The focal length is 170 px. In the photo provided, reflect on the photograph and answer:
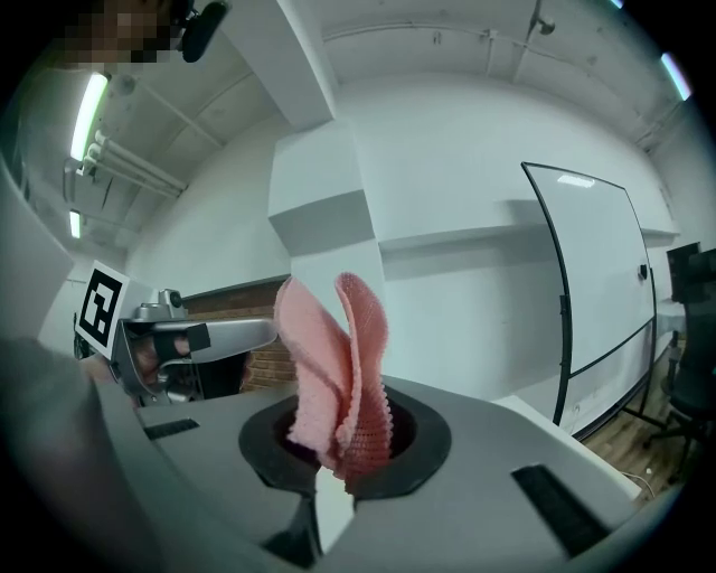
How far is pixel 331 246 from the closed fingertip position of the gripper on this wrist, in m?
0.651

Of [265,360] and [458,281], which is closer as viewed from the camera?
[458,281]

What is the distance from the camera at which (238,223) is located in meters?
0.945

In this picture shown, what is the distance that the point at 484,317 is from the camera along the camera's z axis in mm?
699

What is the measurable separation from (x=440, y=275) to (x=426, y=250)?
0.143 meters

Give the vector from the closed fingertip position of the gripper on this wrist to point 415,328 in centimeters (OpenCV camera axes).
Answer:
(28.1, 14.6, 66.3)

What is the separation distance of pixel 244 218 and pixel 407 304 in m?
1.118

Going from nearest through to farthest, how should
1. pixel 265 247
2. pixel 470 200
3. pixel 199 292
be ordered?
pixel 470 200 → pixel 265 247 → pixel 199 292

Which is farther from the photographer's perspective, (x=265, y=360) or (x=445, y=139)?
(x=265, y=360)

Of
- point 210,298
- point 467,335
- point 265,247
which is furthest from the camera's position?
point 210,298

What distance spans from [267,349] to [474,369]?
1.156 m

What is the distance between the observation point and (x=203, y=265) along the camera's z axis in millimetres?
997

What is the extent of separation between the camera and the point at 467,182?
0.640 m

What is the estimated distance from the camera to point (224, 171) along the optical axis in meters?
1.117

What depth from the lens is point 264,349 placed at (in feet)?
3.115

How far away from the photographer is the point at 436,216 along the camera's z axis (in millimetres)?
655

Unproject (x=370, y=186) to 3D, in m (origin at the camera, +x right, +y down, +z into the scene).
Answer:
(0.062, -0.479, 0.738)

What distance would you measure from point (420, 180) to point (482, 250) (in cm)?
46.1

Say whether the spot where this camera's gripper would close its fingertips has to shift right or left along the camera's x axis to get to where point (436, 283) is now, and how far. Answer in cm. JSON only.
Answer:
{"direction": "right", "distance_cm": 38.6}

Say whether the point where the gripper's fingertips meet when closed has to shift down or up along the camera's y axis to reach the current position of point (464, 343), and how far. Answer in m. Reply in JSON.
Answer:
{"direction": "down", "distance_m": 0.216}

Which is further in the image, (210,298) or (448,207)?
(210,298)

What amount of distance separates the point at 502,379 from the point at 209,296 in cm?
202.4

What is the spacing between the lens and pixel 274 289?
3.158 ft

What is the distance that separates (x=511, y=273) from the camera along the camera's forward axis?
2.245 ft

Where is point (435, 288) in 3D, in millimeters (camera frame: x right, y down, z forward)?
(373, 7, 769)

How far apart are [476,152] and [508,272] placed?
2.134 ft

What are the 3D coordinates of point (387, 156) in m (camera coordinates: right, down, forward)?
(0.154, -0.677, 0.745)
